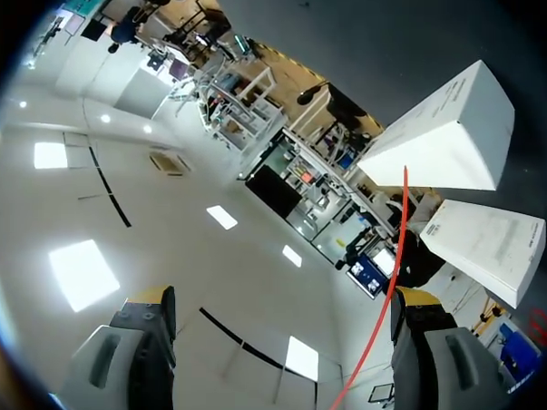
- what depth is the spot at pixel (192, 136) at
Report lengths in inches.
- Approximately 193.2 inches.
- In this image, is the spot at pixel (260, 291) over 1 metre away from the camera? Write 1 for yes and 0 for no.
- 1
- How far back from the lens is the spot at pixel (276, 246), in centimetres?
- Approximately 470.2 centimetres.
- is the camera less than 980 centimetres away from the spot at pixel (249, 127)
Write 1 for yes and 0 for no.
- 1
